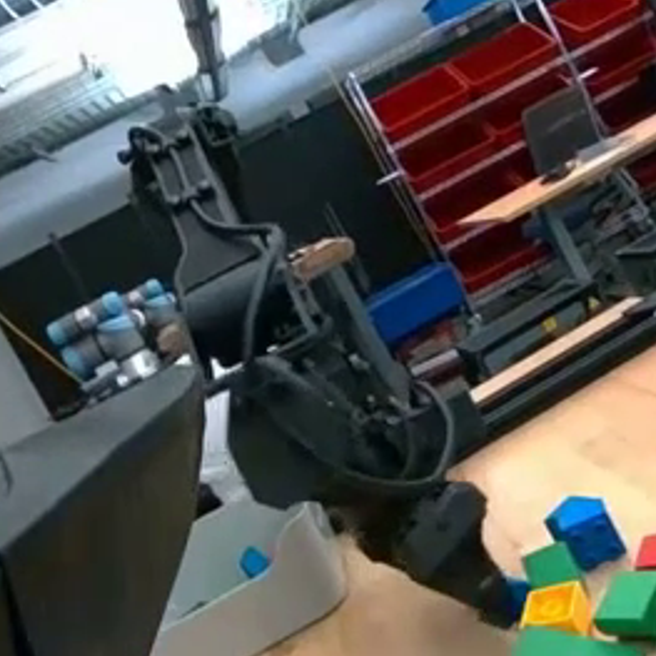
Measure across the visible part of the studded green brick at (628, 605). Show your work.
Physical span ≈ 3.6 cm
Opposite edges: (625, 638), (632, 573)
Apparent span = √((632 - 625)² + (638 - 573)²) = 65 px
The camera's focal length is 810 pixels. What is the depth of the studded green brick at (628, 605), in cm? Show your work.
Depth = focal length × physical span / apparent span = 810 × 3.6 / 65 = 44.9 cm
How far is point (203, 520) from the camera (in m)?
0.728
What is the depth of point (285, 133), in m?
4.767
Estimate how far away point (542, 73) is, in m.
4.567
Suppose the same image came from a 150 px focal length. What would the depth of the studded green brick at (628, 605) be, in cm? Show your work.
Depth = focal length × physical span / apparent span = 150 × 3.6 / 65 = 8.3 cm
